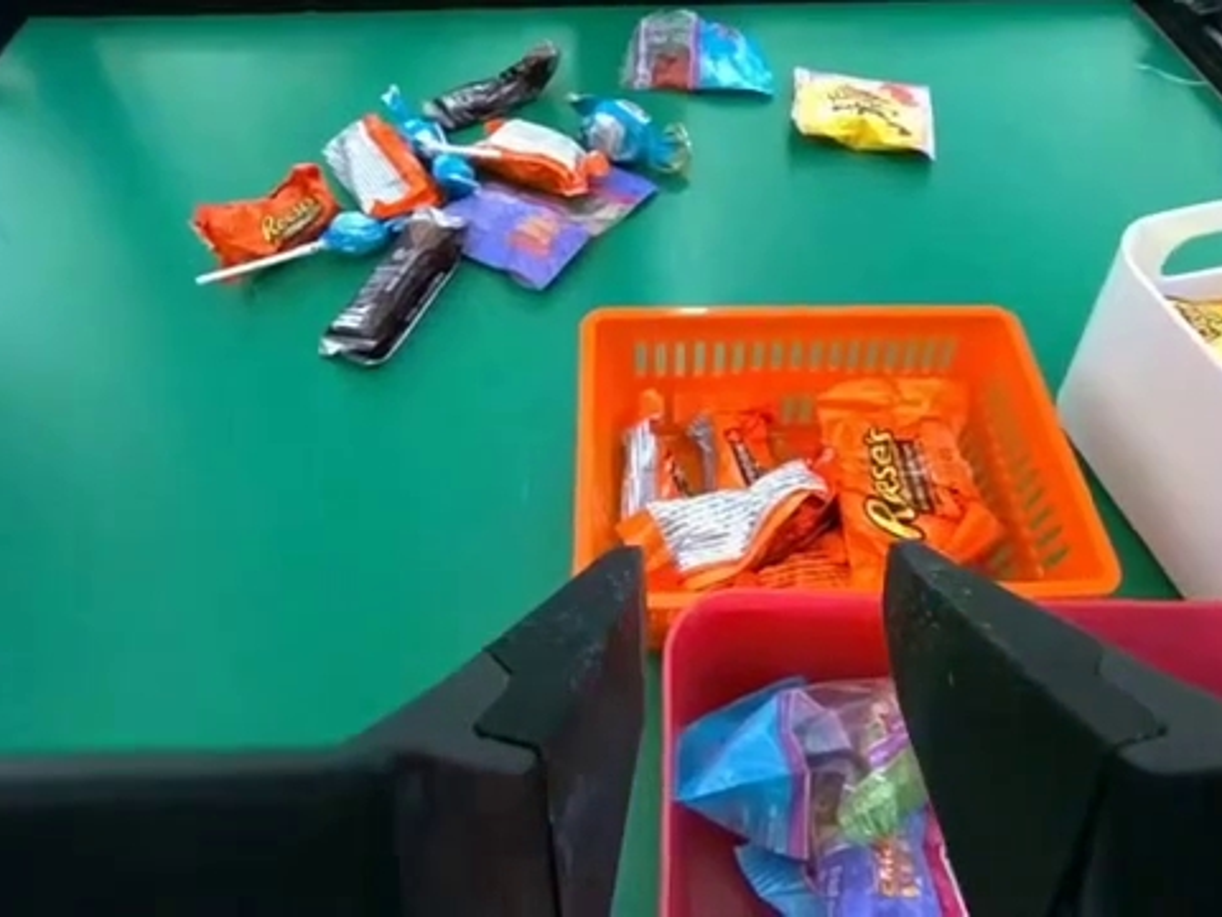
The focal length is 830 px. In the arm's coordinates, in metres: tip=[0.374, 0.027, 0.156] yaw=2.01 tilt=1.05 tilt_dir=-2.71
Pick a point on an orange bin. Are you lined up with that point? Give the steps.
Orange bin: pixel (813, 332)
Where the gripper would land, going straight down: (707, 881)
Gap right in the image ~ 0.037 m
Gap up in the image ~ 0.164 m
Image right, in the arm's axes = (cos(yaw), sin(yaw)) = (cos(2.01), sin(2.01)) = (-0.425, 0.905)
Image up, in the arm's axes = (-sin(yaw), cos(yaw)) = (-0.905, -0.425)
Move = gap right * image right + gap up * image up = 0.037 * (-0.425, 0.905) + 0.164 * (-0.905, -0.425) = (-0.164, -0.036) m
Target = tip + move = (0.374, 0.027) + (-0.164, -0.036) = (0.210, -0.009) m
Length of the move = sqrt((-0.164)**2 + (-0.036)**2) = 0.168 m
Lined up (within 0.02 m)? 0.168 >= 0.02, so no
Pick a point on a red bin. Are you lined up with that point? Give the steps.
Red bin: pixel (1195, 635)
Where the gripper would land, going straight down: (707, 881)
Gap right in the image ~ 0.131 m
Gap up in the image ~ 0.051 m
Image right, in the arm's axes = (cos(yaw), sin(yaw)) = (cos(2.01), sin(2.01)) = (-0.425, 0.905)
Image up, in the arm's axes = (-sin(yaw), cos(yaw)) = (-0.905, -0.425)
Move = gap right * image right + gap up * image up = 0.131 * (-0.425, 0.905) + 0.051 * (-0.905, -0.425) = (-0.102, 0.097) m
Target = tip + move = (0.374, 0.027) + (-0.102, 0.097) = (0.272, 0.124) m
Length of the move = sqrt((-0.102)**2 + 0.097**2) = 0.141 m
Lined up (within 0.02 m)? 0.141 >= 0.02, so no
